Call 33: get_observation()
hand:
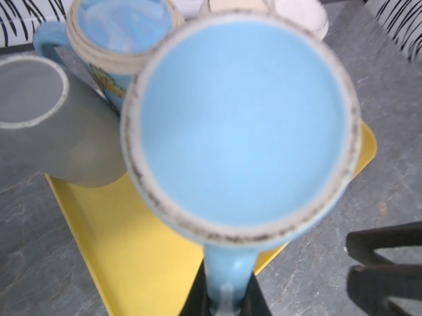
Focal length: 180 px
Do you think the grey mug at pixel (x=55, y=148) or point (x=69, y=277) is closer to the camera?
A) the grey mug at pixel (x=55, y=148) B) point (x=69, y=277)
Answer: A
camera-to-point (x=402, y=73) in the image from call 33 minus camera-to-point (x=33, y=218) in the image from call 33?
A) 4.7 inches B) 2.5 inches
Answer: A
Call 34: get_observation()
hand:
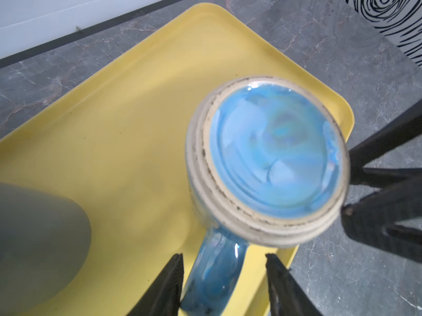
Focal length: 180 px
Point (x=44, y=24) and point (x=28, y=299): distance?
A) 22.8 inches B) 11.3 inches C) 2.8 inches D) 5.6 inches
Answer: B
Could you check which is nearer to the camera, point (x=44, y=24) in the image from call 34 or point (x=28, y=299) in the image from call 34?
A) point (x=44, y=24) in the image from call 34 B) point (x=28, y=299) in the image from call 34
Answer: B
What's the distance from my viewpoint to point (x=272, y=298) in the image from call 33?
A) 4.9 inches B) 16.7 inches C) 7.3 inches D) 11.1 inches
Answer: C
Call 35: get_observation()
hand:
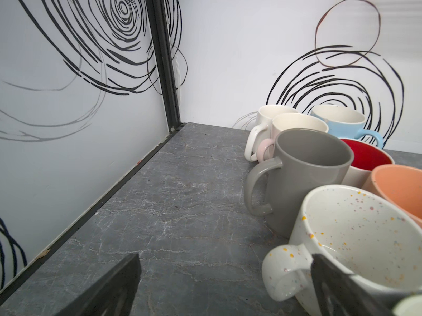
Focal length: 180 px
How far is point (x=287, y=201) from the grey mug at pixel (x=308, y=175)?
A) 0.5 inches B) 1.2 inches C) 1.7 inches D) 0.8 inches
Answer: C
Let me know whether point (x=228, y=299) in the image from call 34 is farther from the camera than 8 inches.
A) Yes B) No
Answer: B
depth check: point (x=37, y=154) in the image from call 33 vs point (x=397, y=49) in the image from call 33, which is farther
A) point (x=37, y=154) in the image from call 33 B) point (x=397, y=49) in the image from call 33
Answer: B
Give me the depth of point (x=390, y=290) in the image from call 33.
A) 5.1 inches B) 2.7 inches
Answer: B
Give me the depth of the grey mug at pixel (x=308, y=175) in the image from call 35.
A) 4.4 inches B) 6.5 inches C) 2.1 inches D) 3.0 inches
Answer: B
